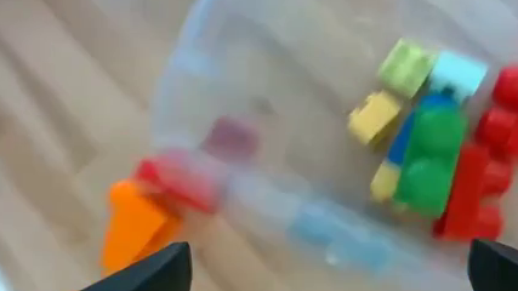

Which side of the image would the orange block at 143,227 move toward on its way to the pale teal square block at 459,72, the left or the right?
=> right
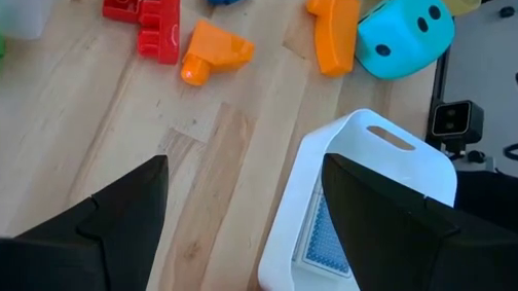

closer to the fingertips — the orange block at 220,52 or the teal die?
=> orange block
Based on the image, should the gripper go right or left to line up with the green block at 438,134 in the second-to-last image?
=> right
